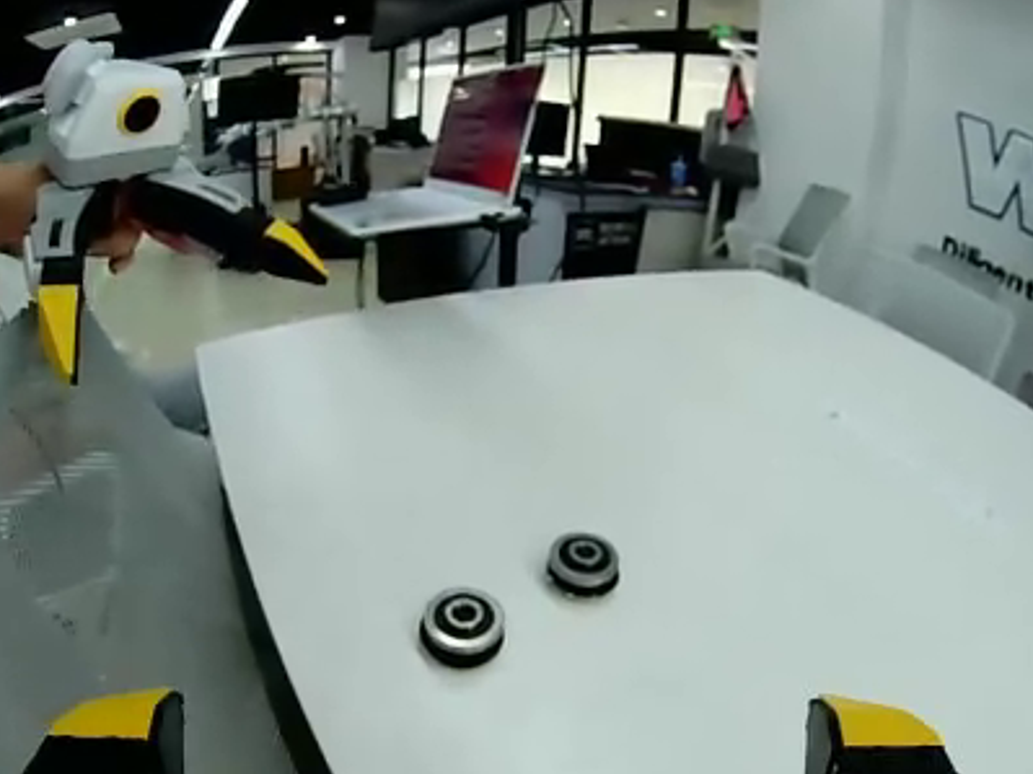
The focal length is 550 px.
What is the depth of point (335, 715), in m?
0.23
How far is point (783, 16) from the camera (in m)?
1.79
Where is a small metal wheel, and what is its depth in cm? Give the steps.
Pixel: (464, 627)
Edges: (420, 627), (503, 627)
Size in the image = 503 − 420 = 83 px
Actual size ≈ 4.2 cm
Depth = focal length × actual size / size in the image = 550 × 4.2 / 83 = 27.8 cm
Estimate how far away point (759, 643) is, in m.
0.28
